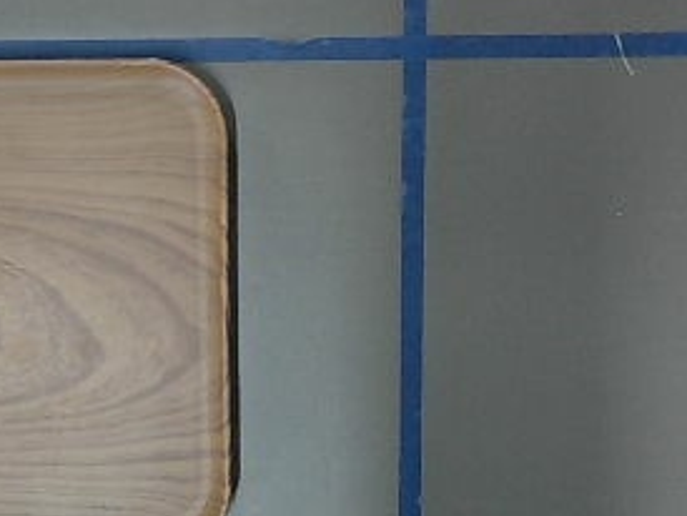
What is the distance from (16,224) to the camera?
0.507 m

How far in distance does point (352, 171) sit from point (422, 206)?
0.035 metres

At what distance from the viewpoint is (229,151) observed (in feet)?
1.651

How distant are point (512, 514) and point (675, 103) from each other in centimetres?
19.6

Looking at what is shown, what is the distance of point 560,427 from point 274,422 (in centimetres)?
12.8

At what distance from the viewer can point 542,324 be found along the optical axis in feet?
1.729

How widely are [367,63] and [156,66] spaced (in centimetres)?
9.1

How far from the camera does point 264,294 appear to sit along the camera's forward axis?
518mm

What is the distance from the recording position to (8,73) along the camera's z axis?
1.636 feet

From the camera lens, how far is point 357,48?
1.666 feet

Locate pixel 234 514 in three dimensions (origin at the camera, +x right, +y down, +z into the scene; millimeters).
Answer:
(-50, 118, 530)

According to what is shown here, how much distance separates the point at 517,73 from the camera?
1.683 feet

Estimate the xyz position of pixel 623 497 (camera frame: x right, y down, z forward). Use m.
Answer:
(0.126, 0.109, 0.539)

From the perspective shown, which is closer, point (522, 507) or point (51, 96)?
point (51, 96)

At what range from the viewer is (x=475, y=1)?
0.508m

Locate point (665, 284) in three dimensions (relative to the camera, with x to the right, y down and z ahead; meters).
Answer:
(0.141, 0.012, 0.528)

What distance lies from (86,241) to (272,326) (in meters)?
0.091

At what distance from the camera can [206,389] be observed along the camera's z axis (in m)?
0.520

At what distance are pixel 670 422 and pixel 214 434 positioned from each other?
8.05 inches
